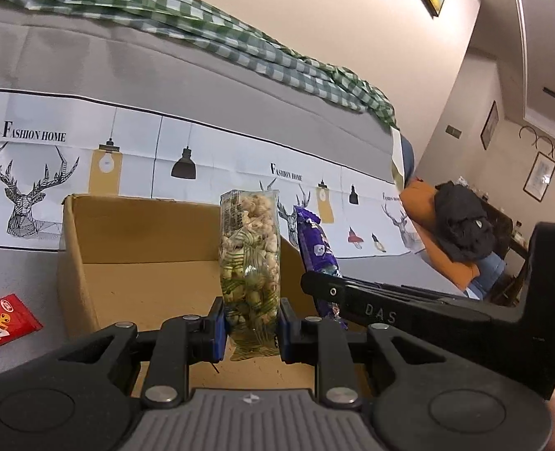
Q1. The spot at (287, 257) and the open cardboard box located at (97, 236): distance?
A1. 260 mm

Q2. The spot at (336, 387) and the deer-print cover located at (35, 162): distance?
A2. 578 mm

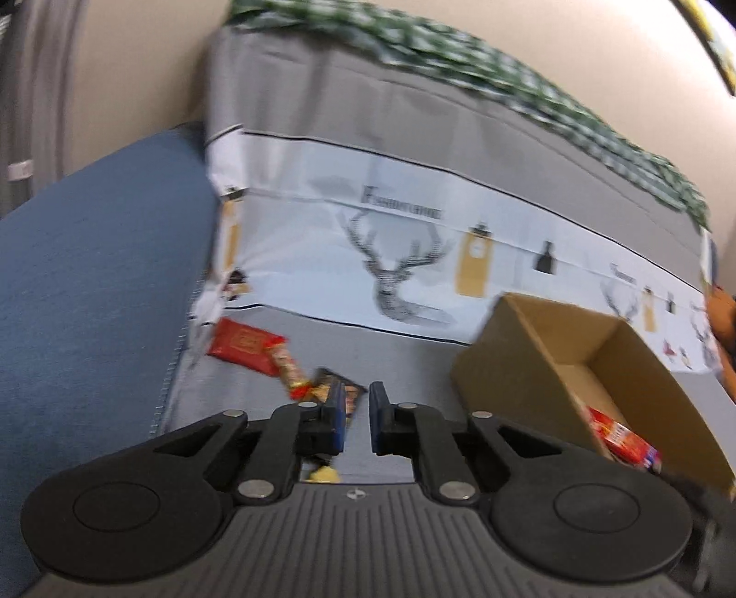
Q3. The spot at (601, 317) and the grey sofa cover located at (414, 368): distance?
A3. 298 mm

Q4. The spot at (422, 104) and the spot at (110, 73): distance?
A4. 678 mm

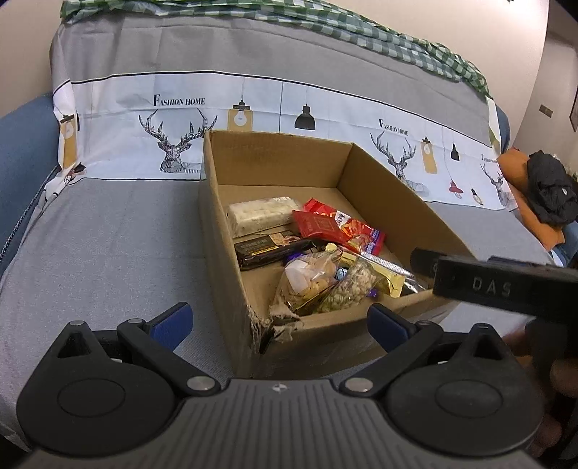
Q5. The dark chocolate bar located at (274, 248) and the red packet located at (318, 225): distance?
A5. 84 mm

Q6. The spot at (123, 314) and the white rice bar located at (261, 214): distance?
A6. 226 mm

